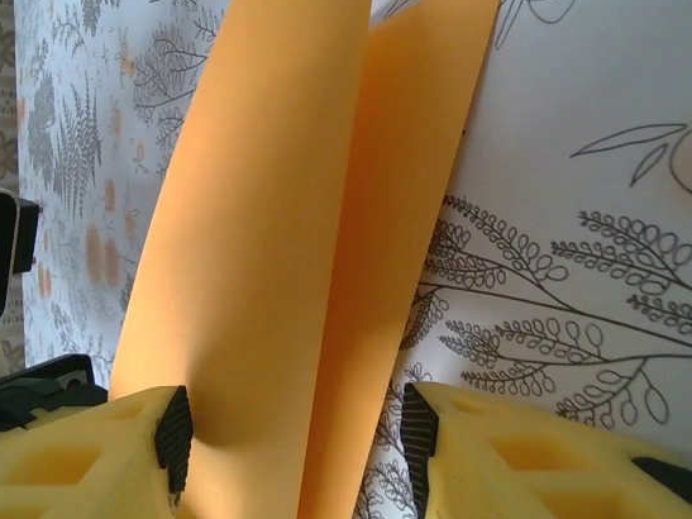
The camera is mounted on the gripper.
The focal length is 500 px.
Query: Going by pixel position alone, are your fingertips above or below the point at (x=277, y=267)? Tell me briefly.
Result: In the frame, the fingertips are below the point at (x=277, y=267).
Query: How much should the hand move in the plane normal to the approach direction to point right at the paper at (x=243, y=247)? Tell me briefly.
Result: Move 1.0 cm left and 2.8 cm up.
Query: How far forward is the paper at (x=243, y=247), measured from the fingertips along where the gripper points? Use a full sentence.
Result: In the pointing direction, the distance still to close between the jaws and the paper at (x=243, y=247) is 1.3 cm.
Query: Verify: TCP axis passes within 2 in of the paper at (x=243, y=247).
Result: yes
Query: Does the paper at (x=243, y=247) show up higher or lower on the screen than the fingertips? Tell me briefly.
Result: The paper at (x=243, y=247) is higher in the image.
